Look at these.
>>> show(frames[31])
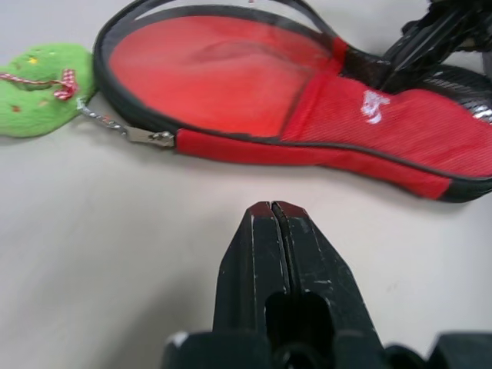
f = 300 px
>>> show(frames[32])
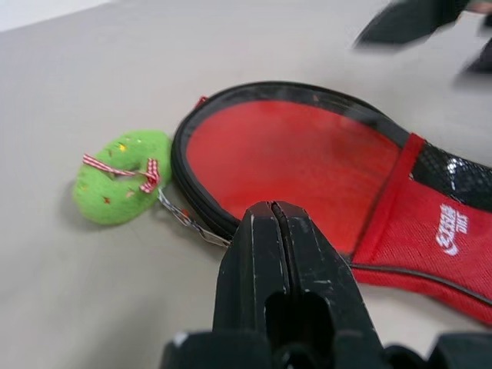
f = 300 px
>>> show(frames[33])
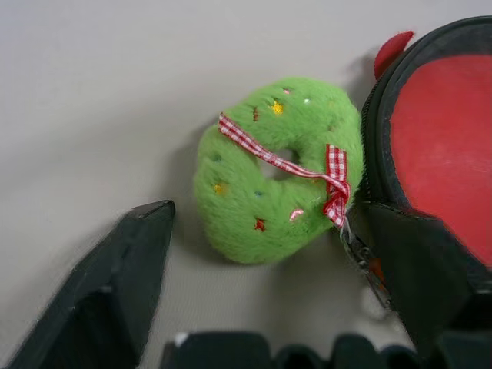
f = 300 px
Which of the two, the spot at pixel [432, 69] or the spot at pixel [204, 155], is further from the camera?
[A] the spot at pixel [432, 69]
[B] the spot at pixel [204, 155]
[A] the spot at pixel [432, 69]

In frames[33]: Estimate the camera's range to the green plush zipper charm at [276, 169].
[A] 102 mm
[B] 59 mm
[A] 102 mm

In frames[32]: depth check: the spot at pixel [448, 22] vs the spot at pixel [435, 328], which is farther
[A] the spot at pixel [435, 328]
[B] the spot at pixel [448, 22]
[B] the spot at pixel [448, 22]

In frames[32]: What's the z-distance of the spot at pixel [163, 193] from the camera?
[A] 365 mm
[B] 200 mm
[B] 200 mm

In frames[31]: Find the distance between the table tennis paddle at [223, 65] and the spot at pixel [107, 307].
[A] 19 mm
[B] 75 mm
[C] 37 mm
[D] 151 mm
[D] 151 mm

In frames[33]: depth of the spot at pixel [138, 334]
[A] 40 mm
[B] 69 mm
[B] 69 mm

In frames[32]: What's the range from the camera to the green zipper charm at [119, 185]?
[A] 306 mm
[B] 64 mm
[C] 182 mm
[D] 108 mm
[C] 182 mm

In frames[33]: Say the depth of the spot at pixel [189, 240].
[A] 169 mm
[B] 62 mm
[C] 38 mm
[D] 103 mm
[D] 103 mm

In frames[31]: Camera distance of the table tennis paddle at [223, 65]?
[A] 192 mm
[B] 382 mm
[A] 192 mm

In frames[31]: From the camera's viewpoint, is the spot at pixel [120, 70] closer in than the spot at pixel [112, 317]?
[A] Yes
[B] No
[B] No

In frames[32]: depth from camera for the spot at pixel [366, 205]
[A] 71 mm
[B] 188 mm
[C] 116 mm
[B] 188 mm

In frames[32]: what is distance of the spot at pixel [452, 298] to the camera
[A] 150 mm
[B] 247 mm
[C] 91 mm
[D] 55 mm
[A] 150 mm

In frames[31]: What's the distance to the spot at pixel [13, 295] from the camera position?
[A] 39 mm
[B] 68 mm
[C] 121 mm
[C] 121 mm

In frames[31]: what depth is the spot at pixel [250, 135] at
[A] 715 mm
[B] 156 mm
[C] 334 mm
[B] 156 mm

